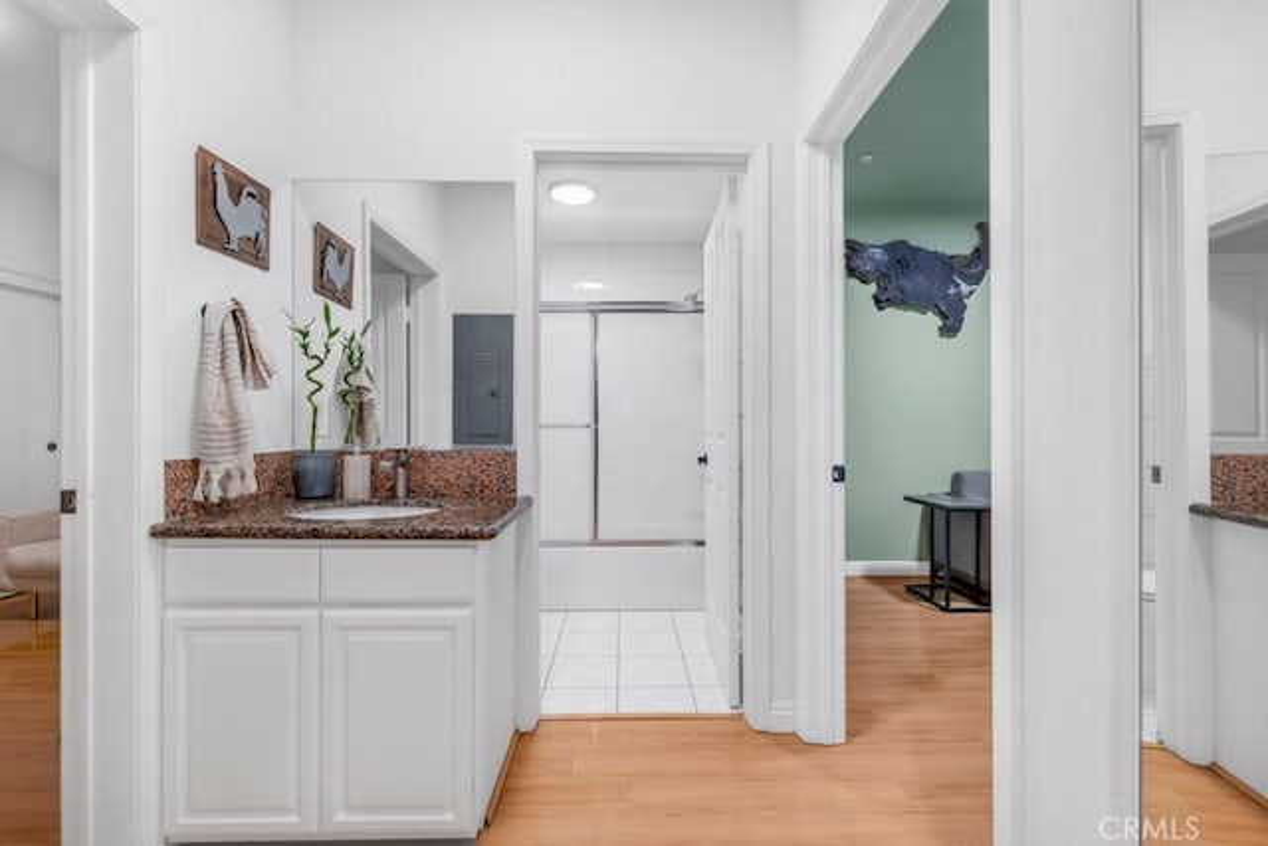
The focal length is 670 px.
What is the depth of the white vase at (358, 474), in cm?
224.2
